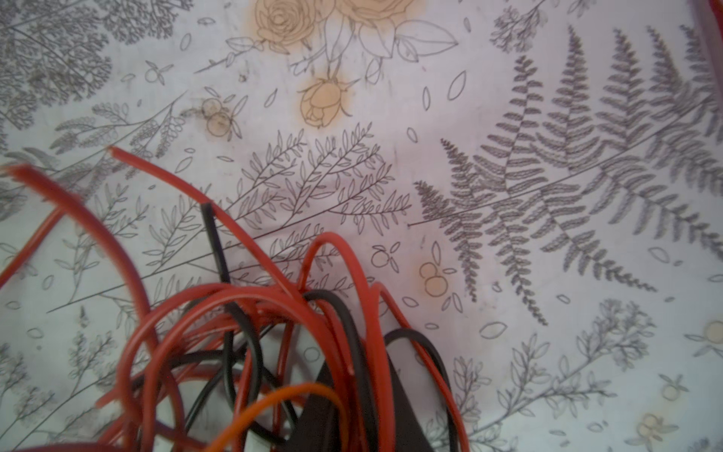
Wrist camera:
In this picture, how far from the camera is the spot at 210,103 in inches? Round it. 4 inches
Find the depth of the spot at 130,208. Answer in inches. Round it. 4 inches
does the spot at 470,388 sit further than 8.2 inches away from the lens no
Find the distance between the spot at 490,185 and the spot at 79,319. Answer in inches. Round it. 7 inches
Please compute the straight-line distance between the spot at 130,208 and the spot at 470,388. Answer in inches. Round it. 6 inches
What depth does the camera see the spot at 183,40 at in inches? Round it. 4 inches
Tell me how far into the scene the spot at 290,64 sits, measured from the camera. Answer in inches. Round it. 4 inches
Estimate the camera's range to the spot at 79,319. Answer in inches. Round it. 4 inches
